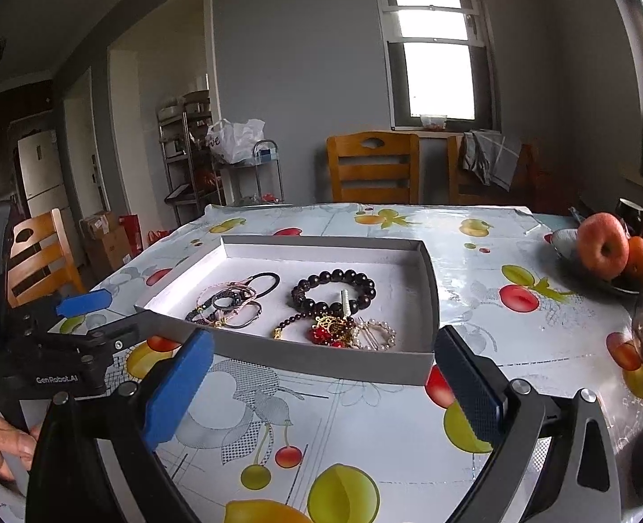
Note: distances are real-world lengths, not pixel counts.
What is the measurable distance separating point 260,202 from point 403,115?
81.3cm

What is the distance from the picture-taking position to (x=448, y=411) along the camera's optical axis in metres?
0.16

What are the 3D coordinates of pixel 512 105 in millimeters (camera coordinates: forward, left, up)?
(881, -875, 705)

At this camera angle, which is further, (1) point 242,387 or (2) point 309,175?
(2) point 309,175

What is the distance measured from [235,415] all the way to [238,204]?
1.29 m

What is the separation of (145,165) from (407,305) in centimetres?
252.4

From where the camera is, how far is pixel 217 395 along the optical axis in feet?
0.62

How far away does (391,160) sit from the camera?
1.18m

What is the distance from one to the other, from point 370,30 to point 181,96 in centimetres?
194.9

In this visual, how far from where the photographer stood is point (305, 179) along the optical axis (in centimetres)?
135.1

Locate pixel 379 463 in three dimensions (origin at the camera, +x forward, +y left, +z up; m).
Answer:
(0.133, -0.035, -0.124)

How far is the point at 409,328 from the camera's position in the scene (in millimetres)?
238

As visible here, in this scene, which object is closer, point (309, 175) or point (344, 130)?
point (344, 130)

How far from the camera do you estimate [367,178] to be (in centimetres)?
118.2

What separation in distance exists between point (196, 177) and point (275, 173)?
4.397 feet

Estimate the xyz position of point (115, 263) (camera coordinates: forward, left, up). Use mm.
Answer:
(1622, 1528, -29)

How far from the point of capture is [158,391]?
6.6 cm

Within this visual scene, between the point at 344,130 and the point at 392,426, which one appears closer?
the point at 392,426

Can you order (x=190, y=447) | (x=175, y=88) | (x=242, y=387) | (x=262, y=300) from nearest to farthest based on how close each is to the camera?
(x=190, y=447)
(x=242, y=387)
(x=262, y=300)
(x=175, y=88)

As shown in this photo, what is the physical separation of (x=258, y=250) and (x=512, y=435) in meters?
0.38

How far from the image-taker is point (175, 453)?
0.14 meters

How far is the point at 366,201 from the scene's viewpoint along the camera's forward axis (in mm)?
1227

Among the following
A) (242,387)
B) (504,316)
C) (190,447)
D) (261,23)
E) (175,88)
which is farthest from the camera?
(175,88)
